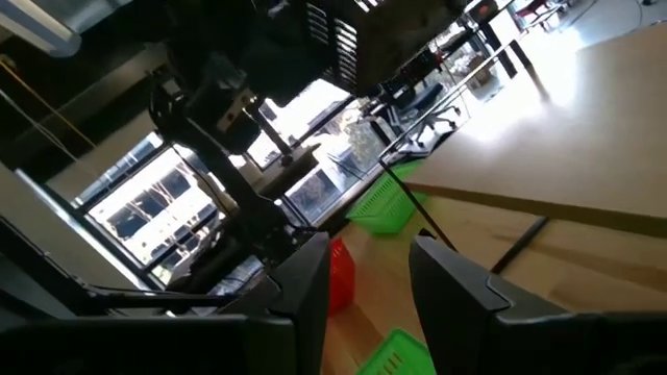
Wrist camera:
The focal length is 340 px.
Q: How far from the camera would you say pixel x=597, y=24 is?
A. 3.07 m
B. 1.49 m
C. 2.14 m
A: A.
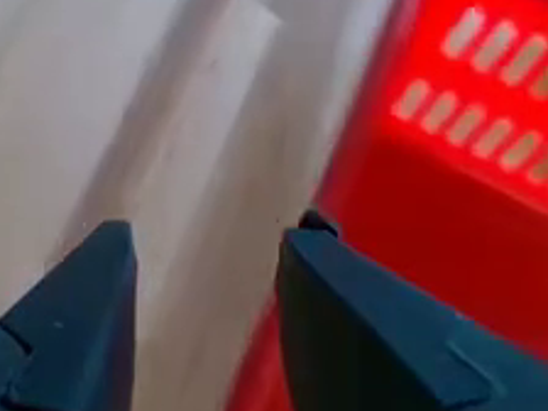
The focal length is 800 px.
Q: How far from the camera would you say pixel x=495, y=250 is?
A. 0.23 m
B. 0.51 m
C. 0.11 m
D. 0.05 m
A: A.
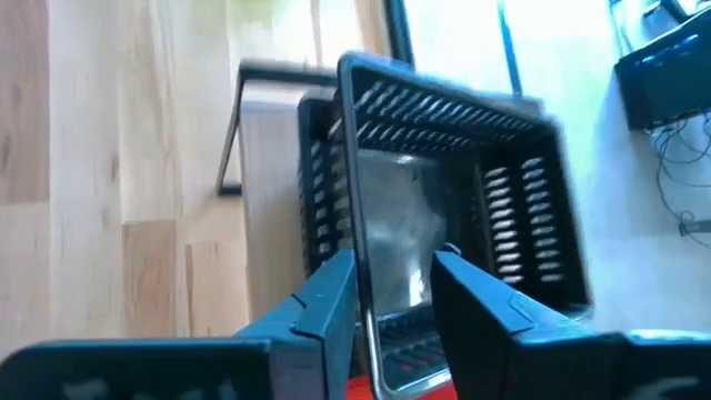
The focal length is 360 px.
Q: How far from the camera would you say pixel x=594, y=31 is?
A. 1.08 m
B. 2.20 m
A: B.
